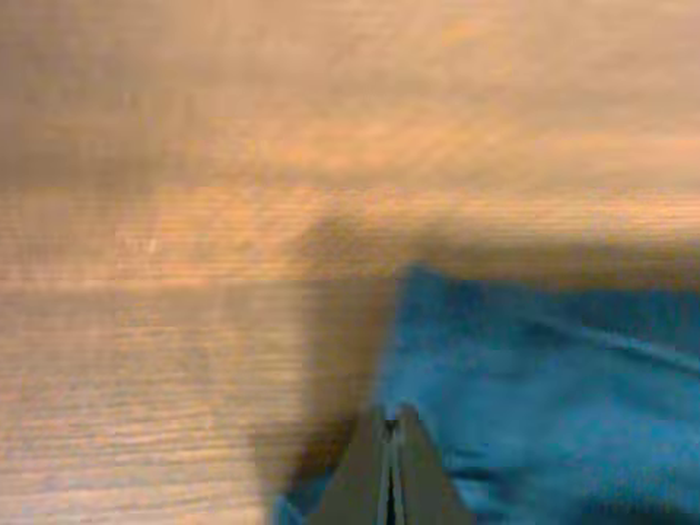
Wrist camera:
How far from the camera would you say the blue fabric at pixel (629,409) is? Measure in cm. Round it. Reply in plain English.
Answer: From the lens, the blue fabric at pixel (629,409) is about 19cm away.
Report the depth value at point (531,236). Measure in cm. Round it. Reply in plain English.
Answer: In camera coordinates, point (531,236) has a depth of 19cm.
what's the real distance point (293,191) to the blue fabric at pixel (629,409)
Measure in cm. Round it. Reply in plain English.
Answer: From point (293,191) to the blue fabric at pixel (629,409) it is 16cm.
